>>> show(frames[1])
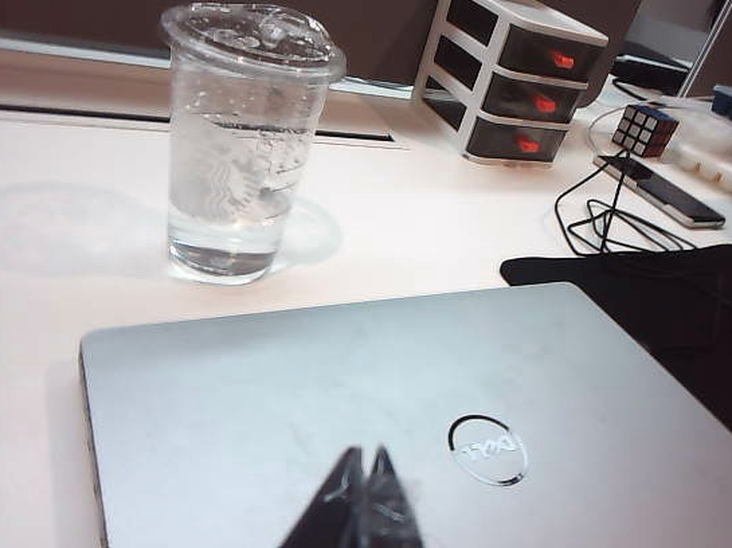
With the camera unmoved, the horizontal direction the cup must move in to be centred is right.
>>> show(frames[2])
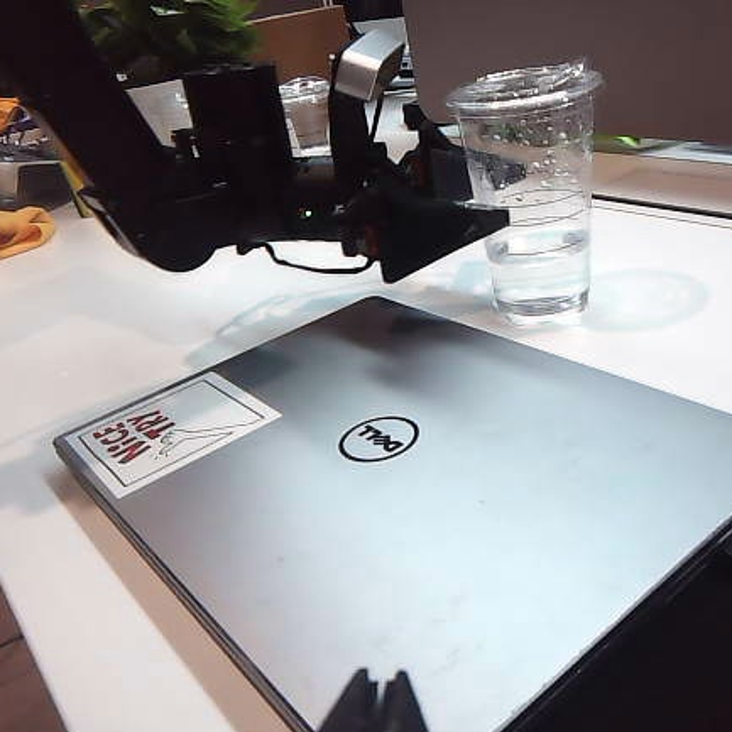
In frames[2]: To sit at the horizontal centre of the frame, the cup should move left.
